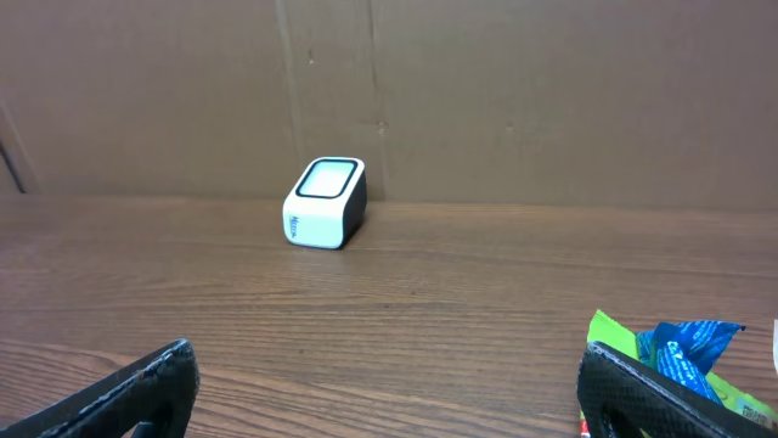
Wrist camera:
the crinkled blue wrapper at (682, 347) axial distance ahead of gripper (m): 0.099
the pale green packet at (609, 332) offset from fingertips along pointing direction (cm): 14.0
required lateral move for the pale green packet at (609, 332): right
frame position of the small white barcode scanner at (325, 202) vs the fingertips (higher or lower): higher
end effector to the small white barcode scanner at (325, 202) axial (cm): 40.3
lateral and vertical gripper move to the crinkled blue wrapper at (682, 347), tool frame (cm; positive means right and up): 16.7, -8.7
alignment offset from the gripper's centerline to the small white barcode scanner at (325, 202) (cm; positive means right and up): -8.1, -12.5
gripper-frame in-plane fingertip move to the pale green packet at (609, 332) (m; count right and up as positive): 0.153, -0.112
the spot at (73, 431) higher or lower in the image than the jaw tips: lower
